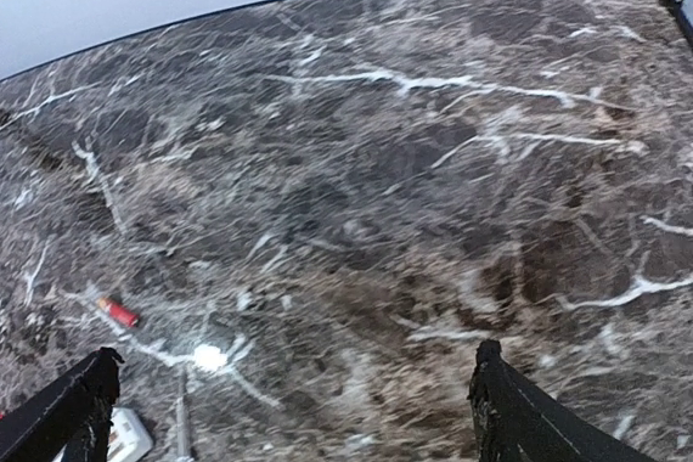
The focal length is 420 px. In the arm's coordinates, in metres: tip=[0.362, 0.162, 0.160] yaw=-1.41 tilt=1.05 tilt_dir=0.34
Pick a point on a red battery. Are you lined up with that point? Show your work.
Red battery: at (111, 308)
Where the gripper would land if lowered vertically: (373, 397)
Gap right in the image ≈ -0.193 m
Gap up in the image ≈ 0.063 m
Image right, in the arm's axes = (cos(yaw), sin(yaw)) = (cos(-1.41), sin(-1.41)) = (0.160, -0.987)
Image up, in the arm's axes = (-sin(yaw), cos(yaw)) = (0.987, 0.160)
Move = gap right × image right + gap up × image up = -0.193 × (0.160, -0.987) + 0.063 × (0.987, 0.160) = (0.031, 0.201) m
Goal = tip + move = (0.362, 0.162) + (0.031, 0.201) = (0.393, 0.363) m
Length of the move = √(0.031² + 0.201²) = 0.203 m
Lined up (within 0.02 m)? 0.203 ≥ 0.02, so no
